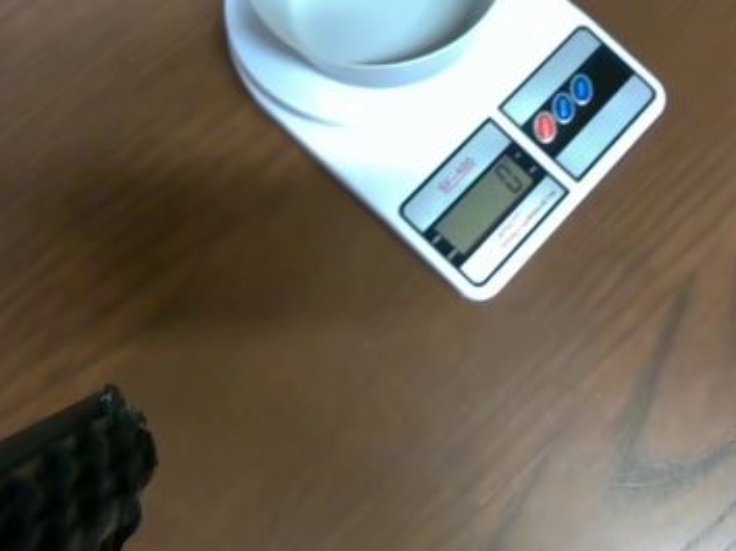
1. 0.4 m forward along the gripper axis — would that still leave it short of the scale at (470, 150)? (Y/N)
N.
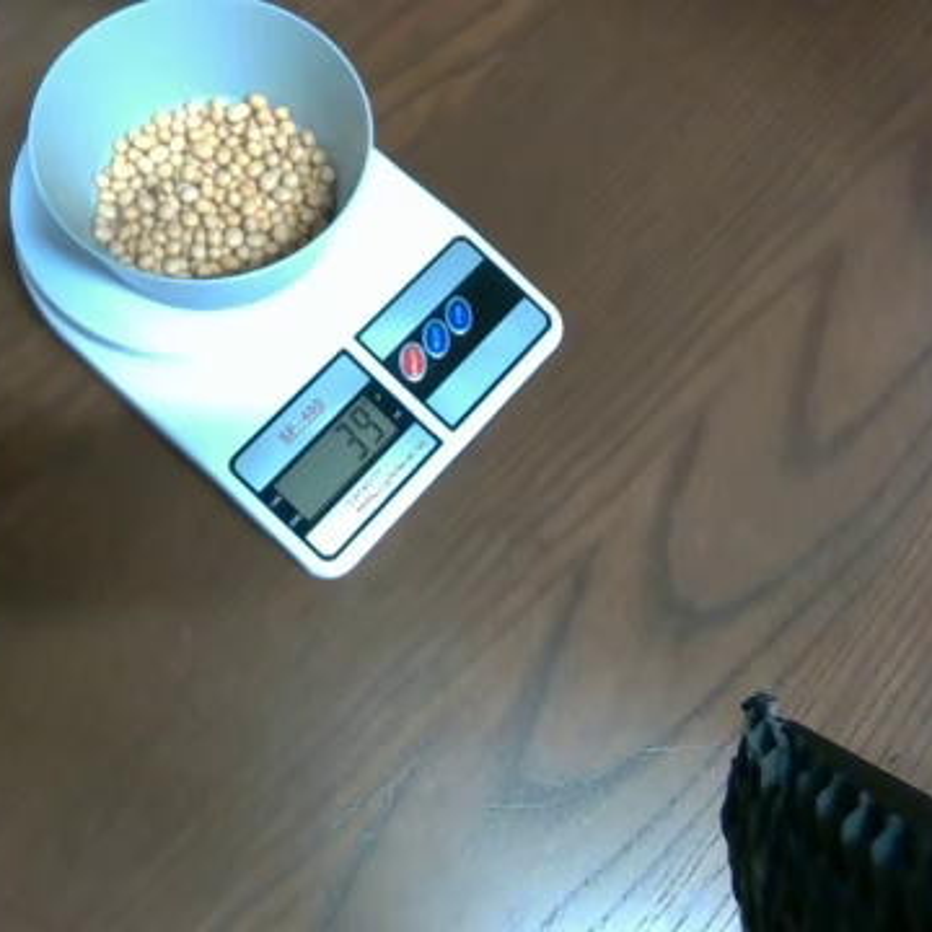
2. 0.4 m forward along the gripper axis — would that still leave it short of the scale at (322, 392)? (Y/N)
N.
